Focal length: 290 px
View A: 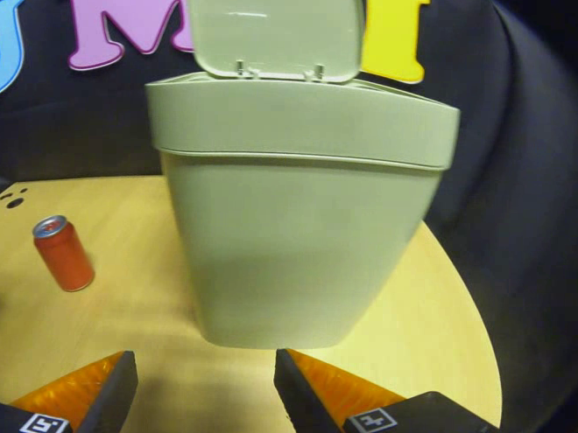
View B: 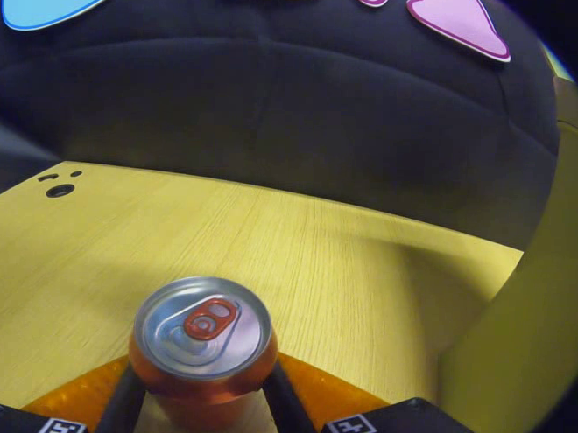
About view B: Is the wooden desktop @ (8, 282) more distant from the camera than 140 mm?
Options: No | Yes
Yes
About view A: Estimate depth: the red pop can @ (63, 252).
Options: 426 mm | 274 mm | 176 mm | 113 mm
274 mm
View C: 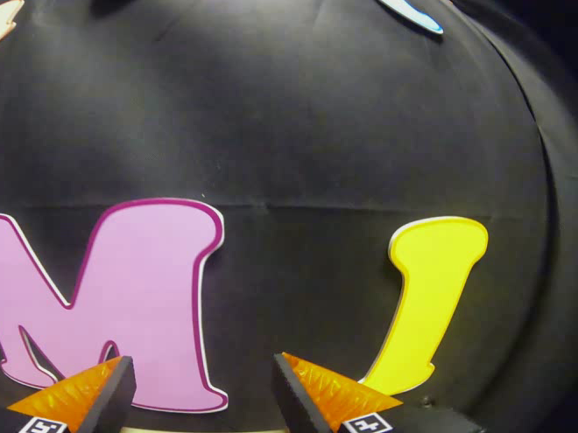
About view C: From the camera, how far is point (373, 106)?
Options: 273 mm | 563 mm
273 mm
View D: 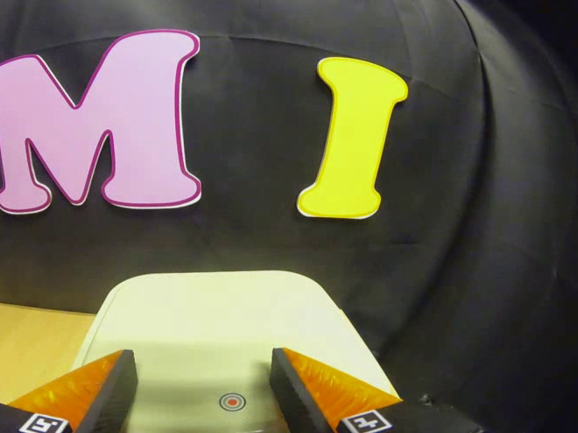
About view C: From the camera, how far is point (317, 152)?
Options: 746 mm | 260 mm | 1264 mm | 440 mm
260 mm
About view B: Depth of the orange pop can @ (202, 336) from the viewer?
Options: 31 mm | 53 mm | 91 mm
91 mm
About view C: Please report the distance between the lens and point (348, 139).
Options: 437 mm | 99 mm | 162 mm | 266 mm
266 mm
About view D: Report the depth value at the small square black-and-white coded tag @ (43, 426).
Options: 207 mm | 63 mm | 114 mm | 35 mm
35 mm
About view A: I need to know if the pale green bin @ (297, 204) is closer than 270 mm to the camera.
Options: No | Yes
Yes
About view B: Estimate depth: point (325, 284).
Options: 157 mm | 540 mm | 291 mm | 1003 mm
291 mm
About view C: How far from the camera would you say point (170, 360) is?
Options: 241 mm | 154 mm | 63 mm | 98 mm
241 mm
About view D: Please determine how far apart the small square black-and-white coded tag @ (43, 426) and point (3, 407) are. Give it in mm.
20 mm
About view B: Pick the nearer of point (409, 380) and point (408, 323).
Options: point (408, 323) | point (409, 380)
point (409, 380)
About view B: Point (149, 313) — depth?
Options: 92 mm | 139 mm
92 mm
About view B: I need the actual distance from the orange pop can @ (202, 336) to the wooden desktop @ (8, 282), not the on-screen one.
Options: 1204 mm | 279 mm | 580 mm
279 mm
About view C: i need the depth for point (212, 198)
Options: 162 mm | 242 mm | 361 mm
242 mm
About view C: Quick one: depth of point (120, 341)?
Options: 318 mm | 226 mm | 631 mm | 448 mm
226 mm
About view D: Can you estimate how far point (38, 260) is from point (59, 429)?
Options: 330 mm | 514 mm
514 mm
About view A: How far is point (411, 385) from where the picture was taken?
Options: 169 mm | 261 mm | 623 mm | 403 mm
261 mm
